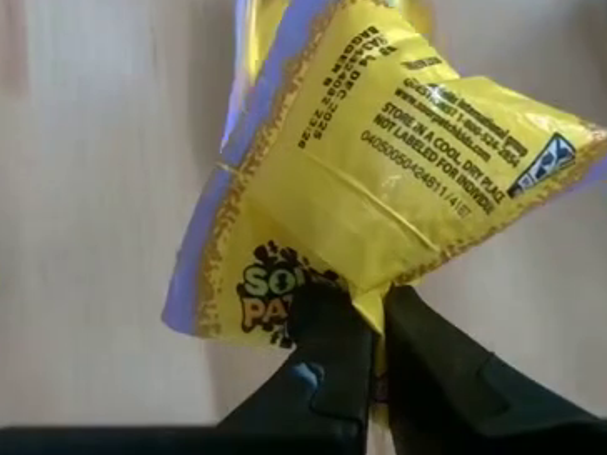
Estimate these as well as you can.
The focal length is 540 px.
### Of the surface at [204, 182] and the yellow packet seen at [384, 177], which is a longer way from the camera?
The surface at [204, 182].

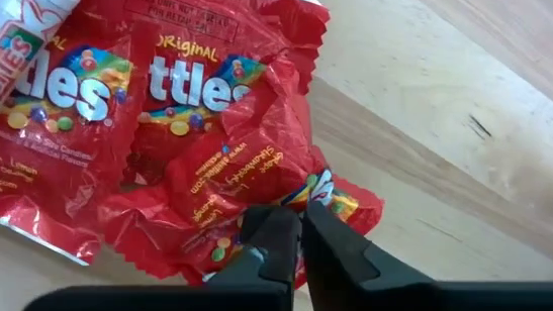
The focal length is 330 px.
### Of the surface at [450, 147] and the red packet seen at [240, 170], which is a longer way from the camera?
The surface at [450, 147].

